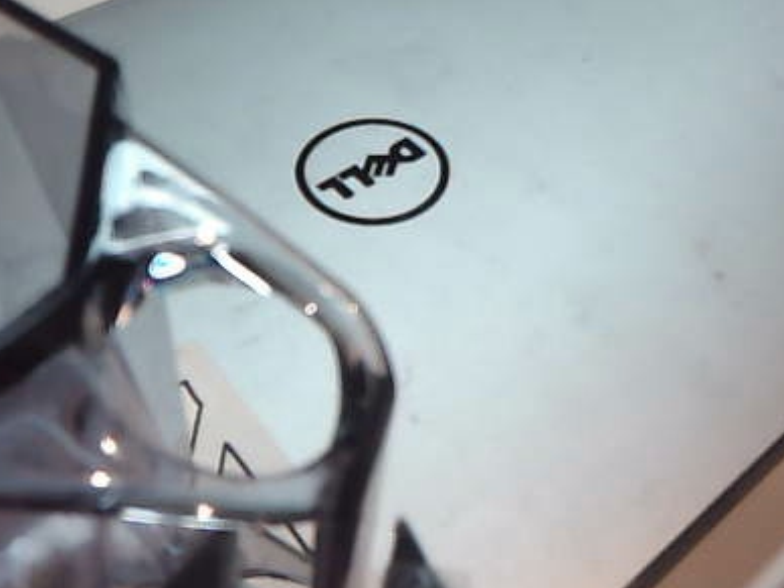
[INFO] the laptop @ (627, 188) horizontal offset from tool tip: 6.5 centimeters right.
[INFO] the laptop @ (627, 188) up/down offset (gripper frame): 3.5 centimeters down.
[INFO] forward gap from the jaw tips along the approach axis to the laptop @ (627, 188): 14.4 centimeters.
